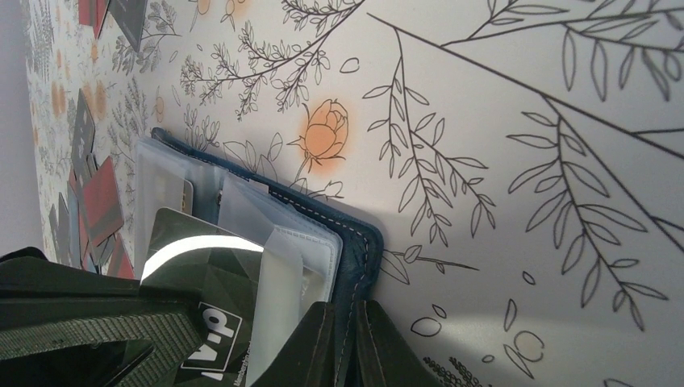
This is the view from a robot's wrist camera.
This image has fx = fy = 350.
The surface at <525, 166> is 0 cm above the table.
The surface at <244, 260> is 2 cm above the table.
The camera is 7 cm above the table.
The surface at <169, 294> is 3 cm above the table.
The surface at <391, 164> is 0 cm above the table.
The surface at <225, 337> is 2 cm above the table.
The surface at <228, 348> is 2 cm above the table.
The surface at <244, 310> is 2 cm above the table.
